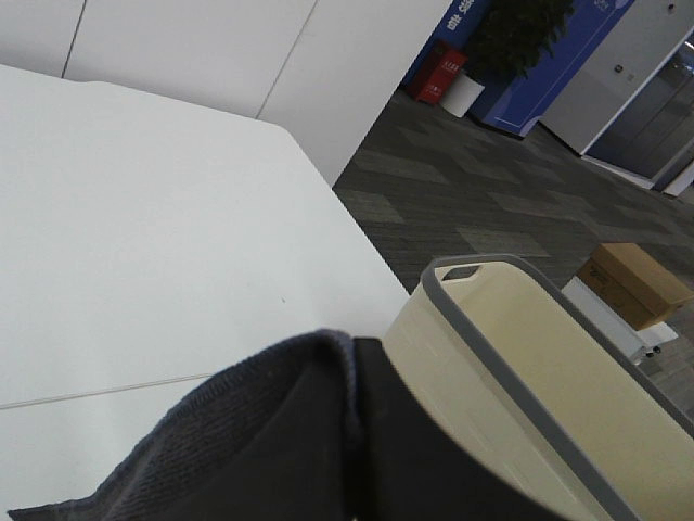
- i need the depth for point (565, 129)
- ~6660 millimetres
- So how far away from us is point (242, 355) in this picture?
- ~611 millimetres
- Given 400 millimetres, is point (125, 192) nearer the camera than that? Write 1 for yes and 0 for no.
- 0
